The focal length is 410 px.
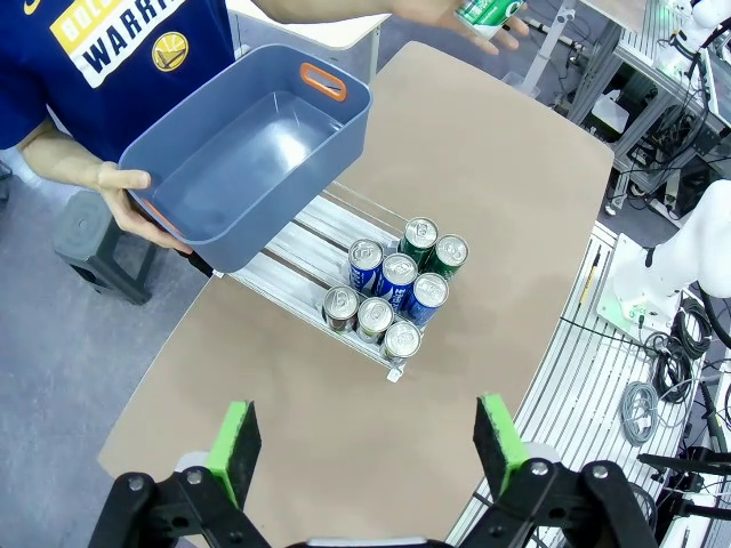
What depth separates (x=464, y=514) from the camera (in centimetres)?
61.4

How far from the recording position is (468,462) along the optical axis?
2.104ft

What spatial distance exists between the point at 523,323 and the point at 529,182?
30.2cm

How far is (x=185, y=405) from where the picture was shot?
61.5 cm

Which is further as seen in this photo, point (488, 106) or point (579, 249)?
point (488, 106)

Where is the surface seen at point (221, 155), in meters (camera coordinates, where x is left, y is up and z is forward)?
(0.203, 0.181, 0.505)

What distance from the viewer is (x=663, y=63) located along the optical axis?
1.038 m

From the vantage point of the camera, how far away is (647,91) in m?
1.531

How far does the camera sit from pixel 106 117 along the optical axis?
47.0cm

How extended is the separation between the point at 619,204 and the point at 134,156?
2037 millimetres

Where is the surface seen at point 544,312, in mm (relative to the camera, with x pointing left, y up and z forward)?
(-318, -39, 721)

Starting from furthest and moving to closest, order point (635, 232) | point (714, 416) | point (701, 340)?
1. point (635, 232)
2. point (701, 340)
3. point (714, 416)

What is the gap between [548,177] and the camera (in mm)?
803

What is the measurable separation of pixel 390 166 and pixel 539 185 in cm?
31.7

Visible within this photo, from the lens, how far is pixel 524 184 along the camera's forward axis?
31.18 inches

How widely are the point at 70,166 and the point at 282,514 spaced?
2.027 feet

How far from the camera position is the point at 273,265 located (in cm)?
68.8

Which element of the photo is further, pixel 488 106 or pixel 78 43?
pixel 488 106

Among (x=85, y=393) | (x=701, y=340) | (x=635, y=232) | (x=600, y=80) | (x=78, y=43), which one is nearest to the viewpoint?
(x=78, y=43)

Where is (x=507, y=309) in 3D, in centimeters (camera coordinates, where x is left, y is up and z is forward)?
(-24.3, -3.3, 71.7)

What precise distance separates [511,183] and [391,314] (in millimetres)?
432

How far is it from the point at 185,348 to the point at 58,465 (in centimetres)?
148.5

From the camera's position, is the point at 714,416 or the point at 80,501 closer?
the point at 714,416
